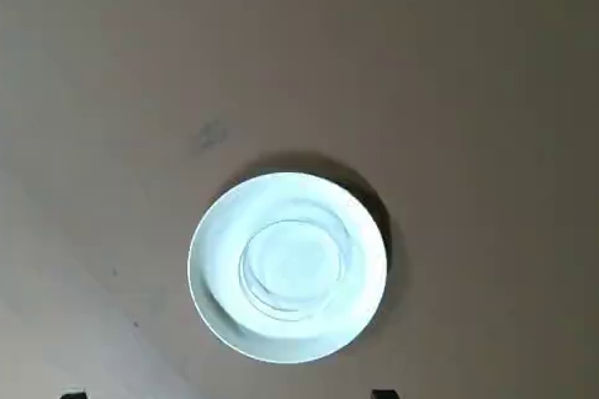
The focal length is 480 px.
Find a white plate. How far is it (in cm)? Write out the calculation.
Pixel: (287, 262)
Opposite edges: (187, 267), (386, 267)
Span in pixels = 386 - 187 = 199 px
Physical span ≈ 18.4 cm
Distance from the camera = focal length * physical span / span in pixels = 480 * 18.4 / 199 = 44.4 cm
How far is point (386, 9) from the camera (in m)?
0.411
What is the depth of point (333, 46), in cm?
41.9
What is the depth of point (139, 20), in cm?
41.9
